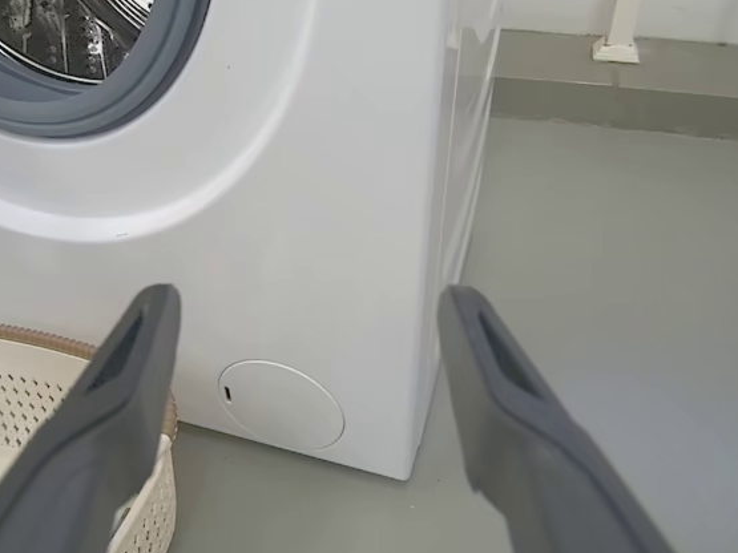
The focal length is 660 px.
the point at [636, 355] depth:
69.4cm
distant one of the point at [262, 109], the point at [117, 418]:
the point at [262, 109]
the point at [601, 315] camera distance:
73.7cm
